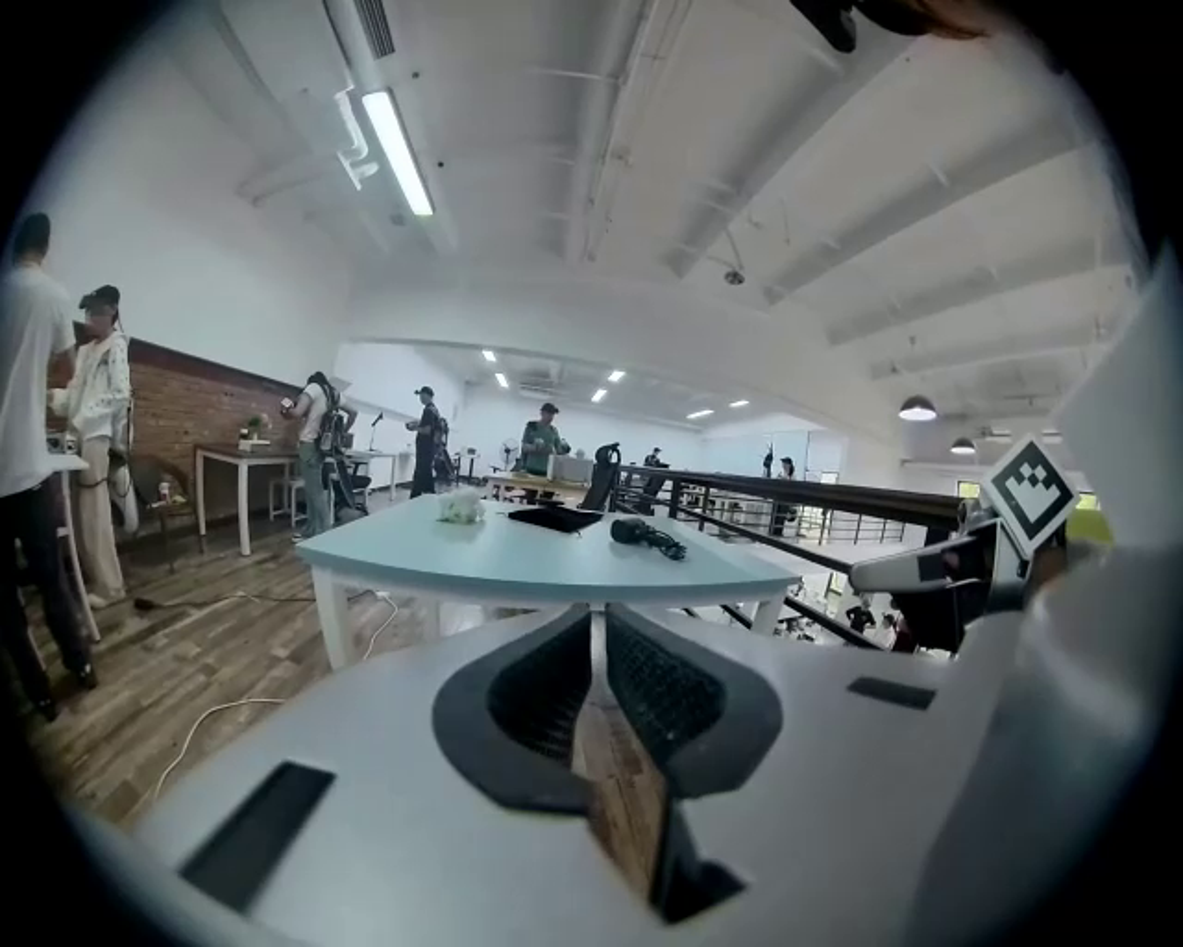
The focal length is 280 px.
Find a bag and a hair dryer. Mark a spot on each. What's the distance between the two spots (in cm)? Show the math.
Bag: at (553, 518), depth: about 96.6 cm
Hair dryer: at (636, 535), depth: about 80.8 cm
Offset in the image plane: about 26.9 cm
Depth offset = 96.6 - 80.8 = 15.8 cm
Total distance = sqrt(offset in the image plane^2 + depth offset^2) = sqrt(26.9^2 + 15.8^2) = 31.2 cm
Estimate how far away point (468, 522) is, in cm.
79.6
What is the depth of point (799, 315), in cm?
344.0
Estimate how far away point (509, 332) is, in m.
2.83
